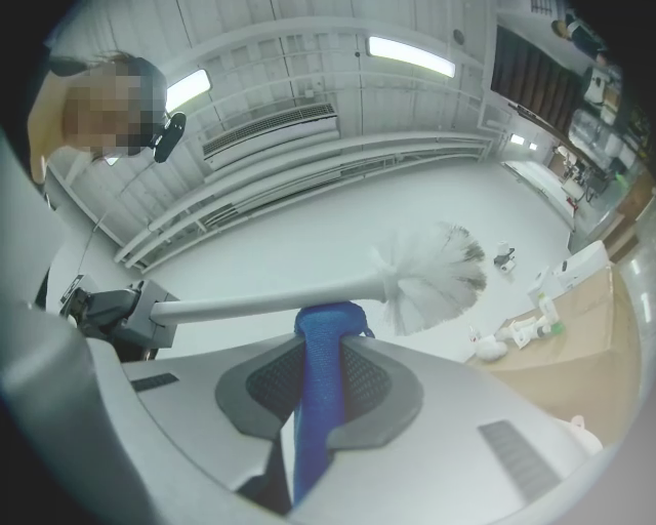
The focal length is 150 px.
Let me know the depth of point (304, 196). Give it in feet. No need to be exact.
About 5 ft.
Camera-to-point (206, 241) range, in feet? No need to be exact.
About 5 ft.
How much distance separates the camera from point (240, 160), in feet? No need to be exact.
About 4 ft.
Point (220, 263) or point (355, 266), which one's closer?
Point (355, 266).
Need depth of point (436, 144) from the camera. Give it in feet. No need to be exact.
About 5 ft.
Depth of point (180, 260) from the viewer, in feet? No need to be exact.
About 5 ft.
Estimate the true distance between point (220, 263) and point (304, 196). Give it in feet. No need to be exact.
About 4 ft.
